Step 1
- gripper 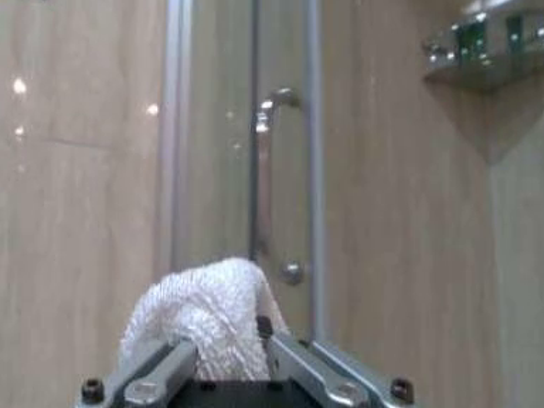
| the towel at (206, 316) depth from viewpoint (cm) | 17.0 |
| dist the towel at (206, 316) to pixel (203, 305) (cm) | 0.4 |
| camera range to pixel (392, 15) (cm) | 113.3 |
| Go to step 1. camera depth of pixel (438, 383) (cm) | 105.3 |
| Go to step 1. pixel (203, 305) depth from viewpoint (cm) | 17.3 |
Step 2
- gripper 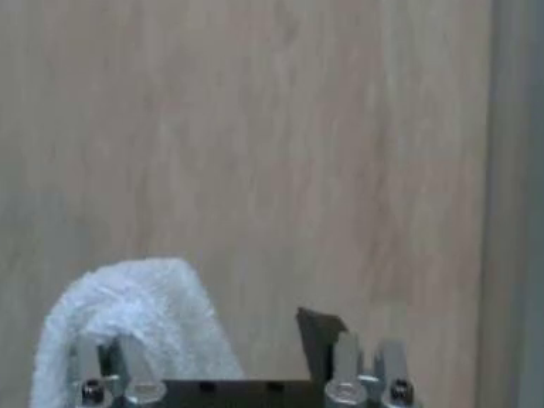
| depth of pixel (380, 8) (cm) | 28.8 |
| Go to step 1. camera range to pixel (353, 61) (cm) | 106.9 |
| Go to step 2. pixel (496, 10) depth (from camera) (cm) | 30.1 |
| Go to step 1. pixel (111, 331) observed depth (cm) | 76.6 |
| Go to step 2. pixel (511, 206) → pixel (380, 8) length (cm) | 12.6 |
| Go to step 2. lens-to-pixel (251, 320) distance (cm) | 31.4 |
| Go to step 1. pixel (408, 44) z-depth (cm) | 114.2 |
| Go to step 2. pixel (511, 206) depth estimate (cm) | 31.2 |
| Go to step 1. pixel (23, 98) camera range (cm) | 74.7 |
